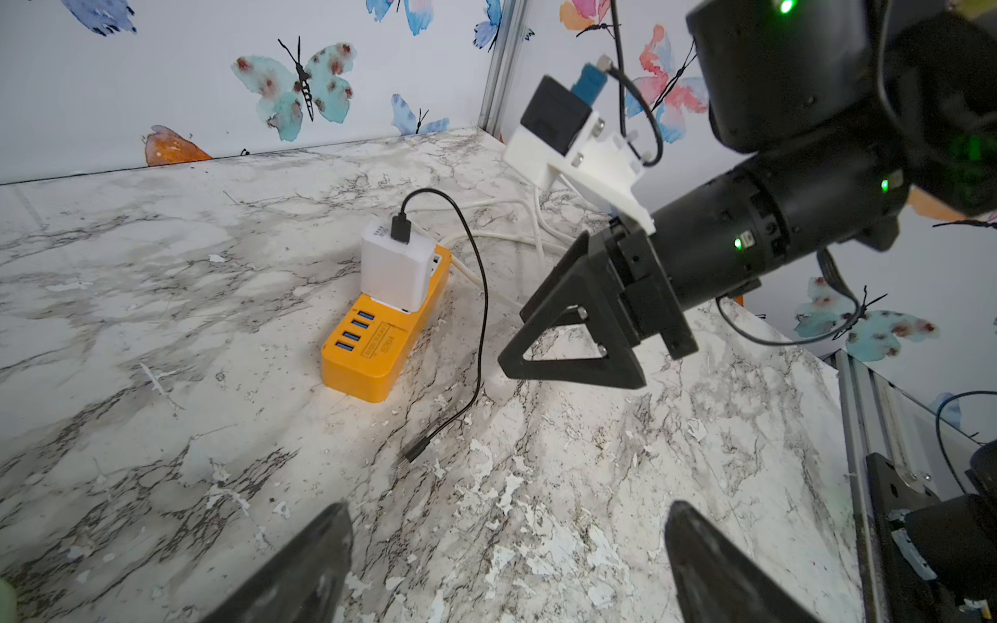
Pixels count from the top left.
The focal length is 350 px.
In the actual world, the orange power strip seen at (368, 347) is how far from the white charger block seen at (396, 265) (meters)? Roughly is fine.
My estimate is 0.06 m.
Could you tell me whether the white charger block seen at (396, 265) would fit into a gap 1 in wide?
no
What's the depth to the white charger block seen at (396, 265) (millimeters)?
258 mm.
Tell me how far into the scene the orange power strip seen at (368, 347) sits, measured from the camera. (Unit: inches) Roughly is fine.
Looks like 10 in.
